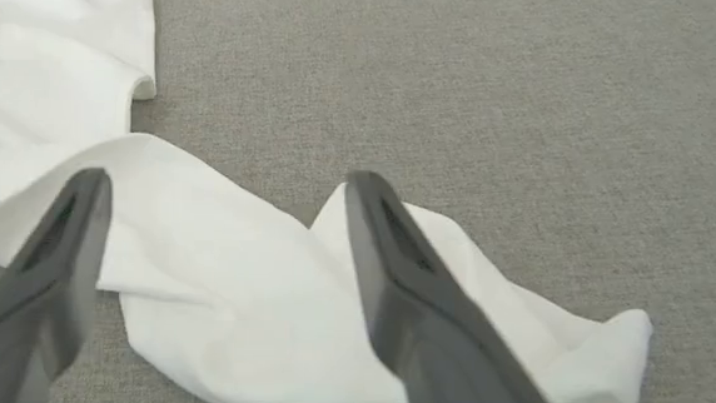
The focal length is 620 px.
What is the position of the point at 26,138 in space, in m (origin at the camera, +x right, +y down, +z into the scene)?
(-0.159, -0.028, 0.275)

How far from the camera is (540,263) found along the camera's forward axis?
0.260 m

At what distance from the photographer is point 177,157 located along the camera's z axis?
0.258 metres

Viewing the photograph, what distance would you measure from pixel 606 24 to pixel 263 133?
0.211 meters

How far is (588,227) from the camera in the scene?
273 millimetres

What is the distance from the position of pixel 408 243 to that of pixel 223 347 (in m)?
0.125

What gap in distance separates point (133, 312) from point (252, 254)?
0.048 m

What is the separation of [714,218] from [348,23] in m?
0.202

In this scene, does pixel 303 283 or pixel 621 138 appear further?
pixel 621 138

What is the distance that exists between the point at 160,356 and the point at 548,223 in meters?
0.161

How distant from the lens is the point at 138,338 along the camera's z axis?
0.704 feet

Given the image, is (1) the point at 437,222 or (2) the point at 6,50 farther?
(2) the point at 6,50

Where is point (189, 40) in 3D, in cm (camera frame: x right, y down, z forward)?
(-9.9, -9.4, 35.0)

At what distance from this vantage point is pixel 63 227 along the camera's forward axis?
0.088 metres

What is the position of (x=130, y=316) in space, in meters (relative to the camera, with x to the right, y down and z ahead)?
(-0.081, 0.042, 0.219)

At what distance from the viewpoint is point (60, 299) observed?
0.078 m

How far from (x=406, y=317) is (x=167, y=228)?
16.7 centimetres

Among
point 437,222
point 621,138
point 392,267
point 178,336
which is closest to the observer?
point 392,267

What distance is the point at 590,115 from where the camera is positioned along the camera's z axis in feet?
1.038

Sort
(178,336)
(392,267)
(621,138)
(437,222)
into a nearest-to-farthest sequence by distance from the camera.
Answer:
(392,267) < (178,336) < (437,222) < (621,138)

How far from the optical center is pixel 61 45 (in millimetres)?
316

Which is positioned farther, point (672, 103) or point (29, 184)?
point (672, 103)

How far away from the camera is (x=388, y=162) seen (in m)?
0.288
